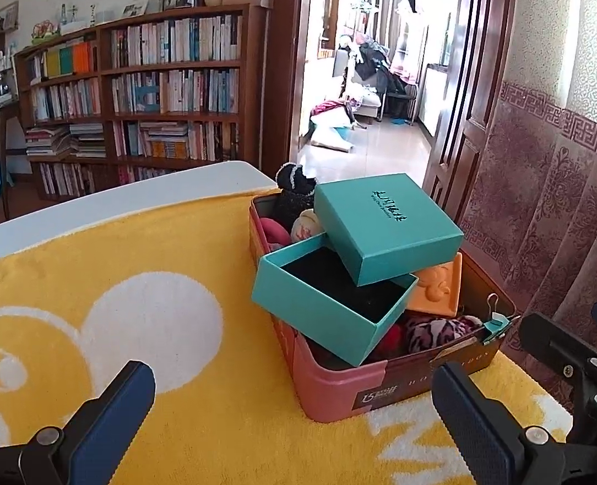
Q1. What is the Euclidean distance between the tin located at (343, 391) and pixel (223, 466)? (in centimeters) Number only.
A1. 9.0

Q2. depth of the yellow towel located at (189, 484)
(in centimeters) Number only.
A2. 16.0

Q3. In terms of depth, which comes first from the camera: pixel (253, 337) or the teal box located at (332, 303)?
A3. teal box located at (332, 303)

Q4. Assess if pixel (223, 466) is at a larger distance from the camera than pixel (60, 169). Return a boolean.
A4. False

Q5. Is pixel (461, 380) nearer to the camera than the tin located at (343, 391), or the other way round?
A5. pixel (461, 380)

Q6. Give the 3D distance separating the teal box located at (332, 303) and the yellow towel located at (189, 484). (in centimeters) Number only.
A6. 14.4

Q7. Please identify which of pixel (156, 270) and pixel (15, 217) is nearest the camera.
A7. pixel (156, 270)

